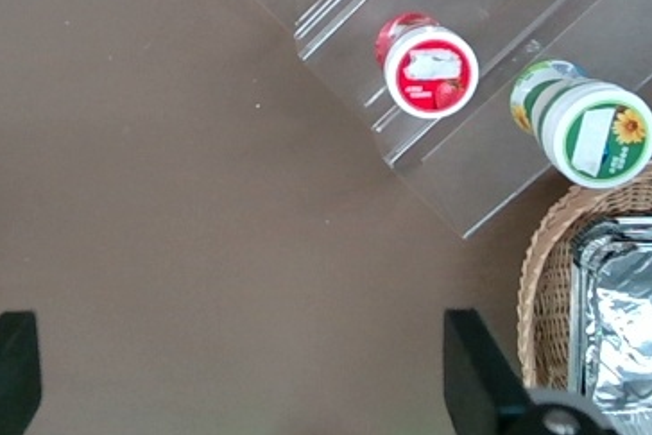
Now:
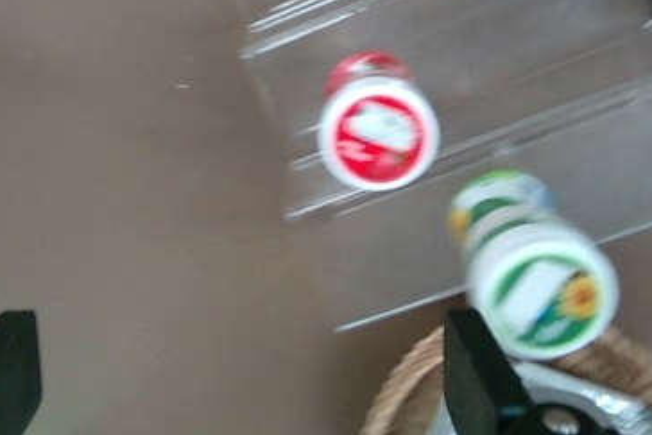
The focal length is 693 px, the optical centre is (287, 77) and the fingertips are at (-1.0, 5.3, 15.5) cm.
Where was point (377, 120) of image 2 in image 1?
[426, 61]
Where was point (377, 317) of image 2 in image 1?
[492, 213]
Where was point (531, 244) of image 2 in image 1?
[574, 103]
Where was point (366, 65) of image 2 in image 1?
[399, 26]
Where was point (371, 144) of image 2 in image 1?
[429, 82]
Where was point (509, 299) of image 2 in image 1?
[576, 151]
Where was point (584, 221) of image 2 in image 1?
[616, 77]
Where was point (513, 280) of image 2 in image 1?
[574, 136]
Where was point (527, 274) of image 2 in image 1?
[581, 126]
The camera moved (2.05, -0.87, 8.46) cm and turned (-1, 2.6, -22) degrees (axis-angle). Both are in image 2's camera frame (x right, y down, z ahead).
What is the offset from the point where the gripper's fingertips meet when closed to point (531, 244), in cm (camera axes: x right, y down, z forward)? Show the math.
Match in image 1: (574, 103)
Lens distortion: small
Without the rotation = (574, 103) rotated by (1, -2.6, 22) degrees = (510, 189)
Parallax in y = 189 − 244 = -55 px
Pixels from centre = 189 − 77 = 112 px
Depth = (focal length × move down − pixels from centre × move ahead) ÷ parallax = (693 × (-0.87) − 112 × 8.46) ÷ (-55) = (-602.91 − 947.52) ÷ (-55) = -1550.43 ÷ (-55) = 28.2 cm
Right of the camera = (x − centre x) × depth ÷ focal length = (531 − 287) × 28.2 ÷ 693 = 9.9 cm
Down from the camera = (y − centre y) × depth ÷ focal length = (244 − 77) × 28.2 ÷ 693 = 6.8 cm
Offset = (right, down, depth) − fingertips = (9.9, 6.8, 28.2) − (-1.0, 5.3, 15.5) = (10.9, 1.5, 12.7) cm
Between the fingers? no
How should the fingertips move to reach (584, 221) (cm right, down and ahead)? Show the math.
Match in image 1: (616, 77)
Lens distortion: small
Without the rotation = (616, 77) rotated by (1, -2.6, 22) degrees = (558, 180)
Parallax in y = 180 − 221 = -41 px
Pixels from centre = 180 − 77 = 103 px
Depth = (focal length × move down − pixels from centre × move ahead) ÷ parallax = (693 × (-0.87) − 103 × 8.46) ÷ (-41) = (-602.91 − 871.38) ÷ (-41) = -1474.29 ÷ (-41) = 36.0 cm
Right of the camera = (x − centre x) × depth ÷ focal length = (584 − 287) × 36.0 ÷ 693 = 15.4 cm
Down from the camera = (y − centre y) × depth ÷ focal length = (221 − 77) × 36.0 ÷ 693 = 7.5 cm
Offset = (right, down, depth) − fingertips = (15.4, 7.5, 36.0) − (-1.0, 5.3, 15.5) = (16.4, 2.2, 20.5) cm
Between the fingers? no
